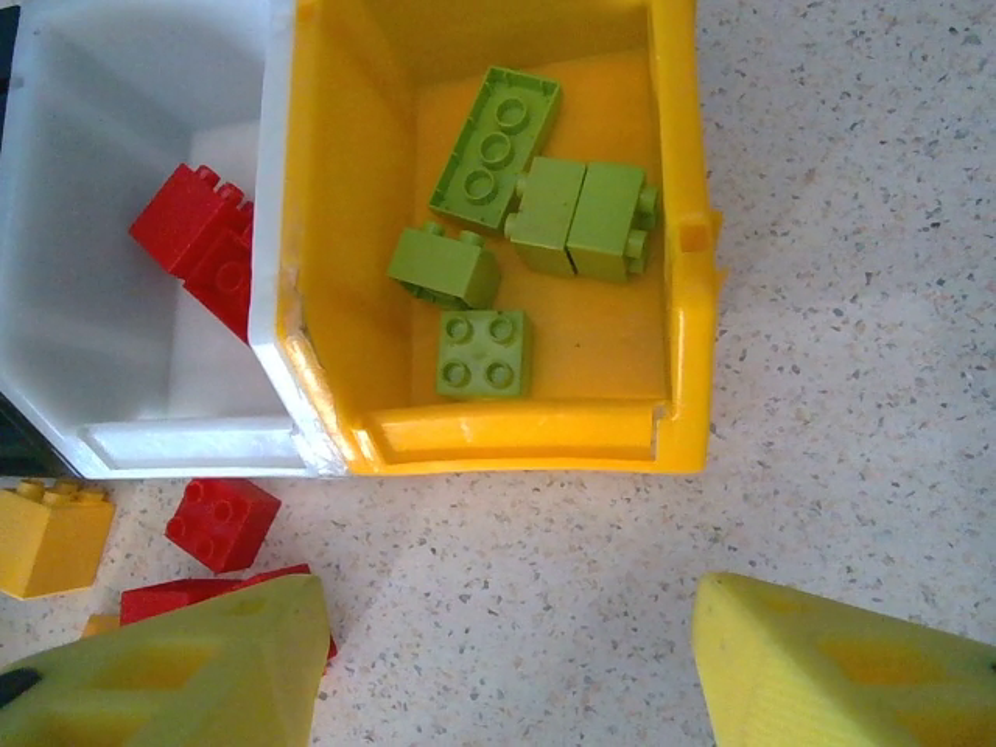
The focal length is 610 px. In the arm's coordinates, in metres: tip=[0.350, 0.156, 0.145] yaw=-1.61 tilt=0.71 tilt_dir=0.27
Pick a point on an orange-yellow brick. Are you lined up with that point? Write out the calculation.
Orange-yellow brick: at (53, 528)
Spot straight below the gripper: (604, 549)
Error right in the picture ≈ -0.224 m
Error up in the picture ≈ 0.008 m
Picture right, in the arm's axes = (cos(yaw), sin(yaw)) = (cos(-1.61), sin(-1.61)) = (-0.039, -0.999)
Picture up, in the arm's axes = (-sin(yaw), cos(yaw)) = (0.999, -0.039)
Move = error right × picture right + error up × picture up = -0.224 × (-0.039, -0.999) + 0.008 × (0.999, -0.039) = (0.017, 0.223) m
Goal = tip + move = (0.350, 0.156) + (0.017, 0.223) = (0.367, 0.379) m
Distance to move = √(0.017² + 0.223²) = 0.224 m
Lined up (within 0.02 m)? 0.224 ≥ 0.02, so no
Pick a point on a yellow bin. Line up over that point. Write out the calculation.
Yellow bin: at (389, 70)
Spot straight below the gripper: (604, 549)
Error right in the picture ≈ -0.070 m
Error up in the picture ≈ 0.183 m
Picture right, in the arm's axes = (cos(yaw), sin(yaw)) = (cos(-1.61), sin(-1.61)) = (-0.039, -0.999)
Picture up, in the arm's axes = (-sin(yaw), cos(yaw)) = (0.999, -0.039)
Move = error right × picture right + error up × picture up = -0.070 × (-0.039, -0.999) + 0.183 × (0.999, -0.039) = (0.186, 0.063) m
Goal = tip + move = (0.350, 0.156) + (0.186, 0.063) = (0.536, 0.219) m
Distance to move = √(0.186² + 0.063²) = 0.196 m
Lined up before moving (within 0.02 m)? 0.196 ≥ 0.02, so no
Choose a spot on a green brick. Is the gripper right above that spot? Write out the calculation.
Green brick: at (455, 273)
Spot straight below the gripper: (604, 549)
Error right in the picture ≈ -0.043 m
Error up in the picture ≈ 0.095 m
Picture right, in the arm's axes = (cos(yaw), sin(yaw)) = (cos(-1.61), sin(-1.61)) = (-0.039, -0.999)
Picture up, in the arm's axes = (-sin(yaw), cos(yaw)) = (0.999, -0.039)
Move = error right × picture right + error up × picture up = -0.043 × (-0.039, -0.999) + 0.095 × (0.999, -0.039) = (0.097, 0.039) m
Goal = tip + move = (0.350, 0.156) + (0.097, 0.039) = (0.447, 0.195) m
Distance to move = √(0.097² + 0.039²) = 0.105 m
Lined up (within 0.02 m)? 0.105 ≥ 0.02, so no
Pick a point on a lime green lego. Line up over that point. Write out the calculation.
Lime green lego: at (486, 346)
Spot straight below the gripper: (604, 549)
Error right in the picture ≈ -0.035 m
Error up in the picture ≈ 0.072 m
Picture right, in the arm's axes = (cos(yaw), sin(yaw)) = (cos(-1.61), sin(-1.61)) = (-0.039, -0.999)
Picture up, in the arm's axes = (-sin(yaw), cos(yaw)) = (0.999, -0.039)
Move = error right × picture right + error up × picture up = -0.035 × (-0.039, -0.999) + 0.072 × (0.999, -0.039) = (0.073, 0.032) m
Goal = tip + move = (0.350, 0.156) + (0.073, 0.032) = (0.423, 0.188) m
Distance to move = √(0.073² + 0.032²) = 0.080 m
Lined up before moving (within 0.02 m)? 0.080 ≥ 0.02, so no
